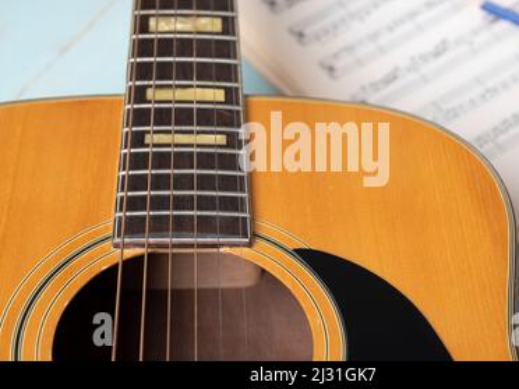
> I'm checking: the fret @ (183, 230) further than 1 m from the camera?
no
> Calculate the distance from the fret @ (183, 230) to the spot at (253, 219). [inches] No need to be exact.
1 in
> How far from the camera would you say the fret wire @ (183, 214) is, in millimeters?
536 mm
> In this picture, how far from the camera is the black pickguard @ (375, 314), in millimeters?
512 mm
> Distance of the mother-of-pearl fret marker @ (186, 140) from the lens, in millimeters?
554 mm
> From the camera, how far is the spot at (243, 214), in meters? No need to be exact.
0.54 m
